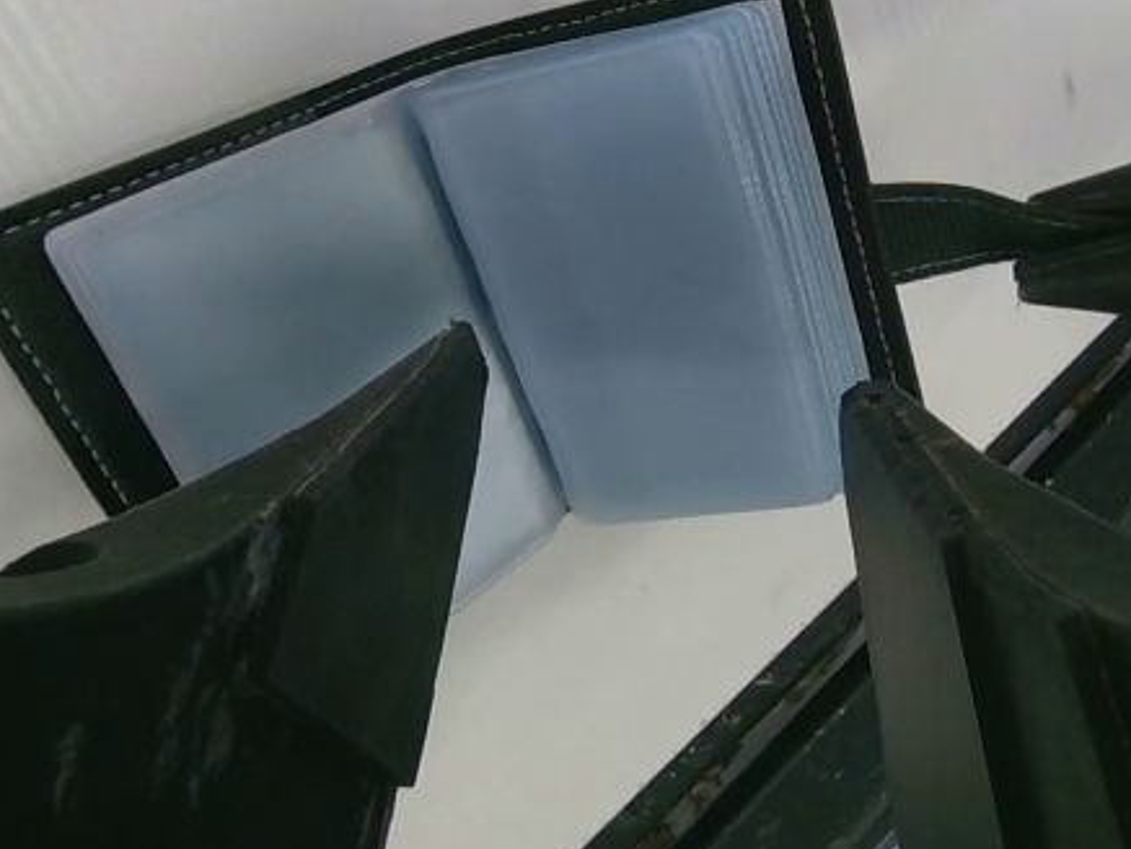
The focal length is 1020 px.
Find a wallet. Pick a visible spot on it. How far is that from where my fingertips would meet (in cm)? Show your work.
Where the fingertips would meet: at (662, 404), depth ≈ 14.9 cm
Wallet: at (622, 185), depth ≈ 17.4 cm
Ahead = object depth − fingertip depth = 17.4 − 14.9 = 2.5 cm
Right of the fingertips ≈ -0.8 cm
Down from the fingertips ≈ -3.4 cm
Total distance = √(ahead² + right² + down²) = √(2.5² + (-0.8)² + (-3.4)²) = 4.3 cm
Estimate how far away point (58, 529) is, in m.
0.164
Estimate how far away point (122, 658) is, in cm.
6.1
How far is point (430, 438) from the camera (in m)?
0.125
